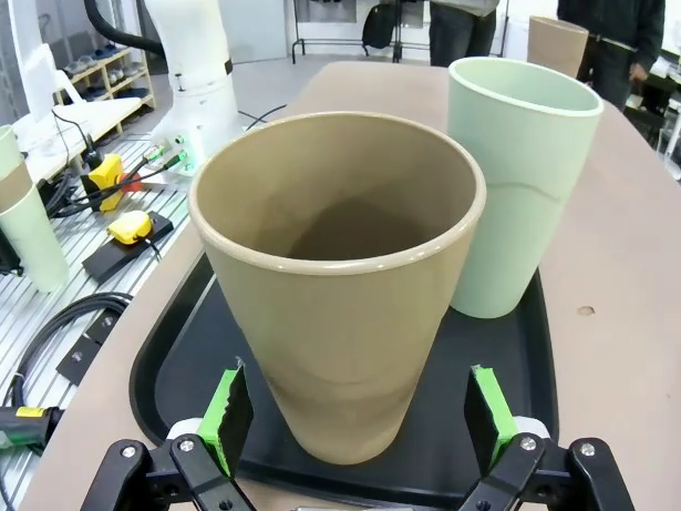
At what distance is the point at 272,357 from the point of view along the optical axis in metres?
0.121

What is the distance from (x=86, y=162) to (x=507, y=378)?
712 mm

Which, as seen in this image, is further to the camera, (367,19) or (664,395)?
(367,19)

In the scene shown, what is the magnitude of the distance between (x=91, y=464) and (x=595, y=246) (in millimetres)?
437

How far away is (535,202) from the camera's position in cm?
19.1

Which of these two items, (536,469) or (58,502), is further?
(58,502)

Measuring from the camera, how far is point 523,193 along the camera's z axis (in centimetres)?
18.8

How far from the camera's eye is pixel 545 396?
8.25 inches

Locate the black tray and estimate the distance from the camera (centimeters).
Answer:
[528,341], 24.7 centimeters

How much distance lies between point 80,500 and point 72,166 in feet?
2.593

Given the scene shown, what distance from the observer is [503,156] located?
0.589 feet

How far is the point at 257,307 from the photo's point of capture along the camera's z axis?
10.2 cm

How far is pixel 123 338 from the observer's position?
263 millimetres

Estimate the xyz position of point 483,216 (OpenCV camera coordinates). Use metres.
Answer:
(0.078, -0.022, 0.210)

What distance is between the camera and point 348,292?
0.289 ft

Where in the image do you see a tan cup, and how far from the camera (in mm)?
(340, 287), 87 mm

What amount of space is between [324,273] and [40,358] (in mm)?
530

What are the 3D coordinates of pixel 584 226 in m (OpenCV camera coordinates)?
(0.240, -0.030, 0.346)

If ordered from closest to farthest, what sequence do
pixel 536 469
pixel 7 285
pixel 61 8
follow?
pixel 536 469 → pixel 7 285 → pixel 61 8
